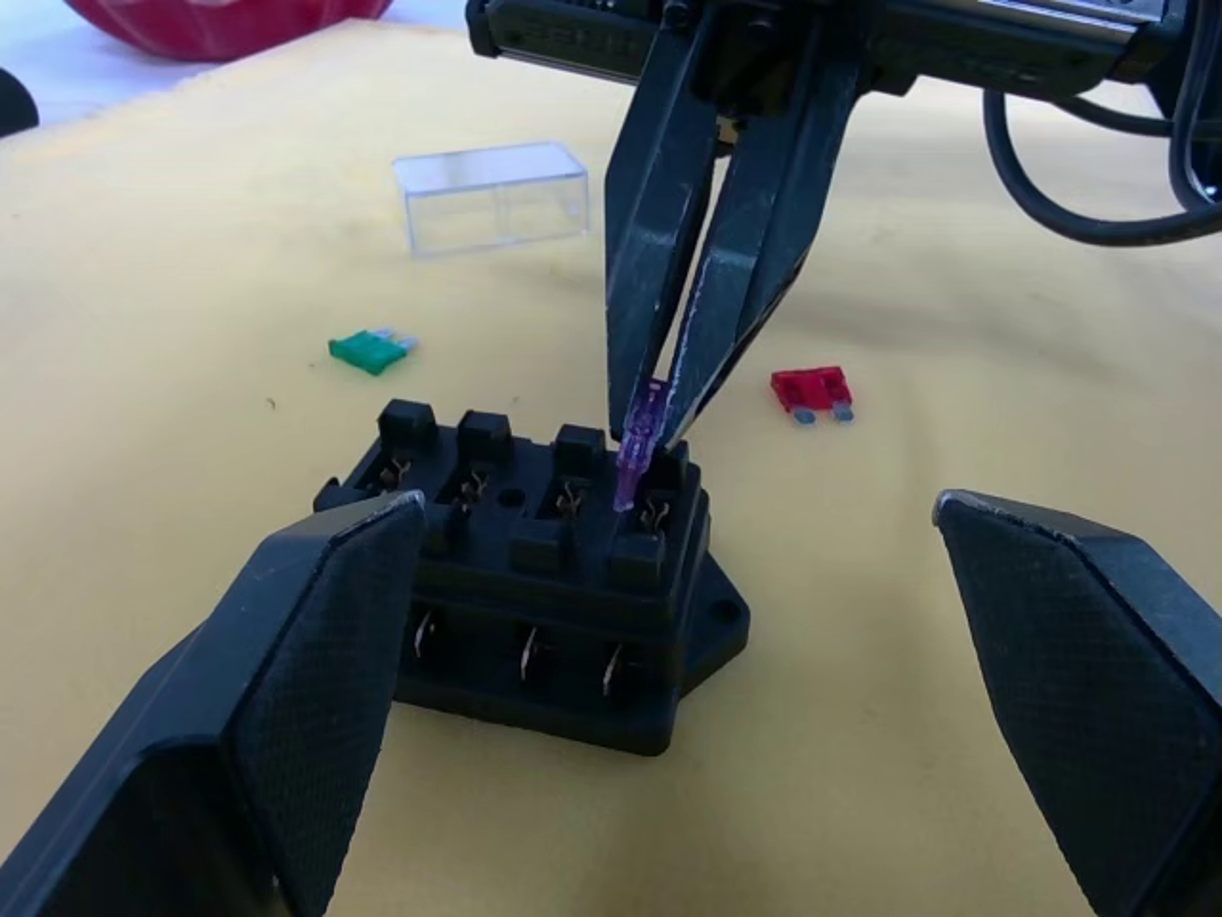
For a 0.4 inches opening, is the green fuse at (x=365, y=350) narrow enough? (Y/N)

N

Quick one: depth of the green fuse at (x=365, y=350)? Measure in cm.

Close to 22.2 centimeters.

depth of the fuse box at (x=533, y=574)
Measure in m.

Around 0.122 meters.

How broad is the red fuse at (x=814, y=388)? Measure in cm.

Looks like 2.1 centimeters.

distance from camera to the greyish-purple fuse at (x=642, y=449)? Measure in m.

I'd say 0.123 meters.

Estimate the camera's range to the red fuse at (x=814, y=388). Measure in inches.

Roughly 8.2 inches.

